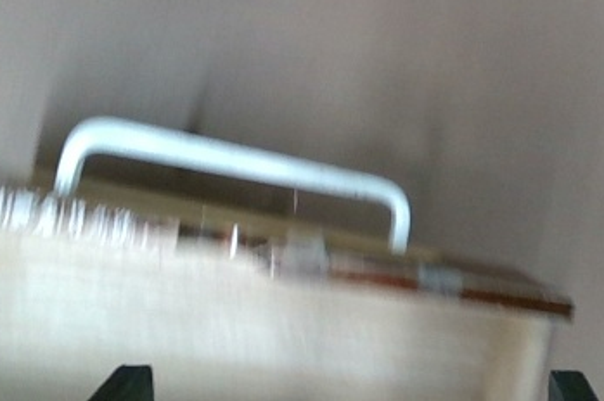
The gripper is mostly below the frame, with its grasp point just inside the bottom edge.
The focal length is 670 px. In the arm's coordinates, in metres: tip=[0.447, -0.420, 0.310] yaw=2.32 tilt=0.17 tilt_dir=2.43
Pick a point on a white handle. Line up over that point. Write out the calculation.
White handle: at (109, 137)
Going straight down, the gripper lands at: (319, 251)
Offset right in the image ≈ -0.121 m
Offset up in the image ≈ 0.044 m
Image right, in the arm's axes = (cos(yaw), sin(yaw)) = (cos(2.32), sin(2.32)) = (-0.681, 0.732)
Image up, in the arm's axes = (-sin(yaw), cos(yaw)) = (-0.732, -0.681)
Move = offset right * image right + offset up * image up = -0.121 * (-0.681, 0.732) + 0.044 * (-0.732, -0.681) = (0.050, -0.119) m
Target = tip + move = (0.447, -0.420) + (0.050, -0.119) = (0.497, -0.539) m
Length of the move = sqrt(0.050^2 + (-0.119)^2) = 0.129 m
Lined up before the move (within 0.02 m)? 0.129 >= 0.02, so no
